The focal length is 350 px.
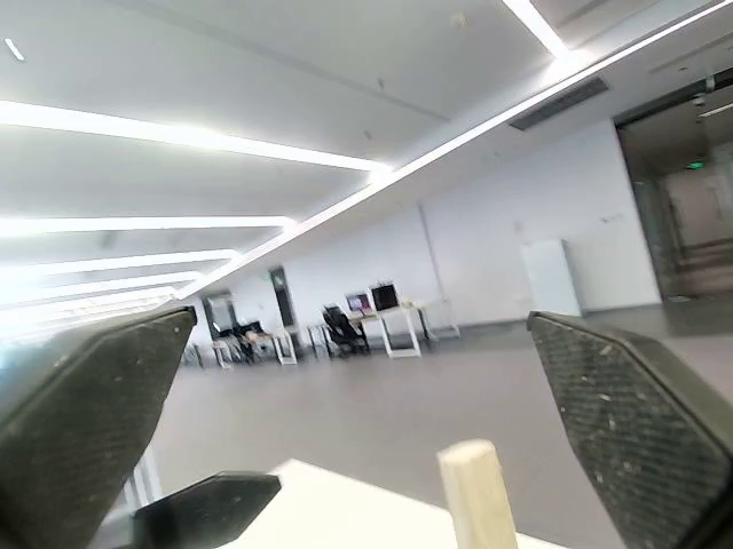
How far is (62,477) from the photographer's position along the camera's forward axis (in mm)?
52

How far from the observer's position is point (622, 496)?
0.063 meters

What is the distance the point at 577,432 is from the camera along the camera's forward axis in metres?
0.075

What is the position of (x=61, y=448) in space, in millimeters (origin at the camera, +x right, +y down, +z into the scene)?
(-46, 23, 52)

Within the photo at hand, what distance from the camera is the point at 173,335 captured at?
8.5 cm

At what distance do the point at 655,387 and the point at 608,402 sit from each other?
12 millimetres

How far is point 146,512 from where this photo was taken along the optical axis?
171mm

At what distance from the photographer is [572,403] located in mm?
77

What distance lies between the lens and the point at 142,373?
0.238 ft

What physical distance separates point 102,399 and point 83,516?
18 millimetres

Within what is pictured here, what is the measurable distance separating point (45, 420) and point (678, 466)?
3.67 inches

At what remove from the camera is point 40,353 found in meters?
0.056

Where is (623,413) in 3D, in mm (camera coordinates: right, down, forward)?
(46, 21, 62)

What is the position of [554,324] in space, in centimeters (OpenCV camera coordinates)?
(4.5, 0.7, 8.3)

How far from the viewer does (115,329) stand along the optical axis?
65 mm
